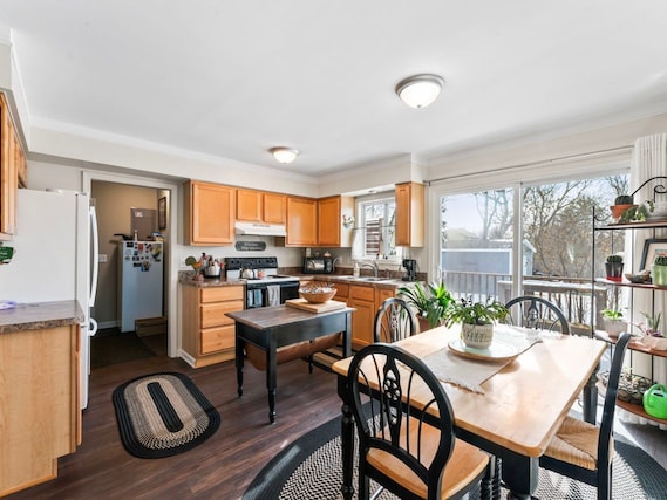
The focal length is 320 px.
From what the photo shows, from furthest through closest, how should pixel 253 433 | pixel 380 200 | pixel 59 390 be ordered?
pixel 380 200, pixel 253 433, pixel 59 390

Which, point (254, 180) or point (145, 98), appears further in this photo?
point (254, 180)

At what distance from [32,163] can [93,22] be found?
7.39ft

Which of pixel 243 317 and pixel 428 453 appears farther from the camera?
pixel 243 317

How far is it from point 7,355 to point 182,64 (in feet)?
6.33

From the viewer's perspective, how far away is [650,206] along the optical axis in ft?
7.31

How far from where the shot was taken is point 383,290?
12.7 ft

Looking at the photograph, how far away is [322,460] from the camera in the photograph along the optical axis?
2.04m

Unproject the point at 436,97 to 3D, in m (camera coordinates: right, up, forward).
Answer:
(0.76, 1.12, 2.36)

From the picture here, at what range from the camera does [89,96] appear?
2.45 m

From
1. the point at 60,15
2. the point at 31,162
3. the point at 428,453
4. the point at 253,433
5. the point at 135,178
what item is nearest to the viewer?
the point at 428,453

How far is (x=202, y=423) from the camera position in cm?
247

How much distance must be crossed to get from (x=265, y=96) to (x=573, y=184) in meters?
2.95

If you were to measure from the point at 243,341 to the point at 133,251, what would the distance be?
3.44m

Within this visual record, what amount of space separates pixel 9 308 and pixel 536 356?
3.29 metres

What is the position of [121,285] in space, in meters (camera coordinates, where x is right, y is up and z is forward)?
(-3.40, -0.56, 5.20)

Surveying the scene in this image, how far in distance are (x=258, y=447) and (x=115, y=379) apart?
202 centimetres

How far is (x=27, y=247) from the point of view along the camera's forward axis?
7.68 ft

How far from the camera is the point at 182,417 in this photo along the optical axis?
100 inches

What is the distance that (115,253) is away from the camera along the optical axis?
18.0 feet

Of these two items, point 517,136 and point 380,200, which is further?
point 380,200

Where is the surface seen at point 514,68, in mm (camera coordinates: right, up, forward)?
(1124, 1130, 1991)

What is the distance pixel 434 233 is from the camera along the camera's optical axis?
4.06 metres
